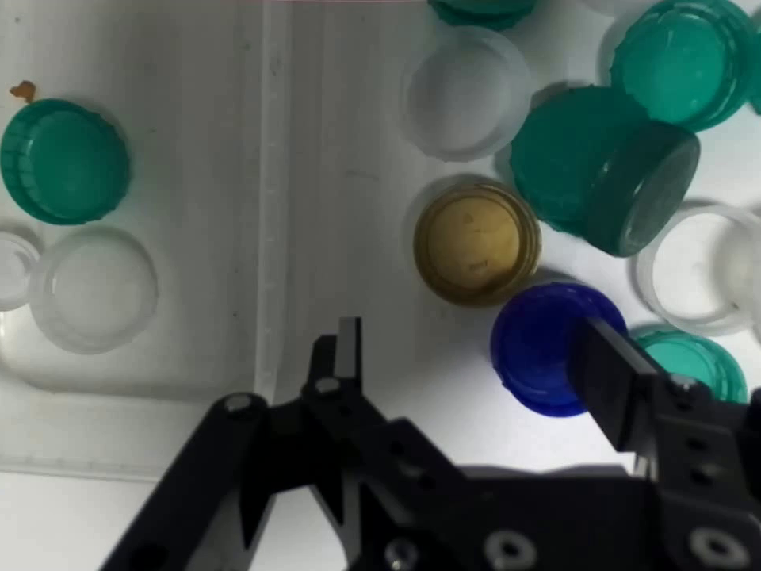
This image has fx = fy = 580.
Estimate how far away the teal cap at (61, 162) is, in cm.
19.0
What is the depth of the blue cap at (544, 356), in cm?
19.0
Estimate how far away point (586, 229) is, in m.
0.170
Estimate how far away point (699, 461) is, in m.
0.096
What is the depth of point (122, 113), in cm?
19.7
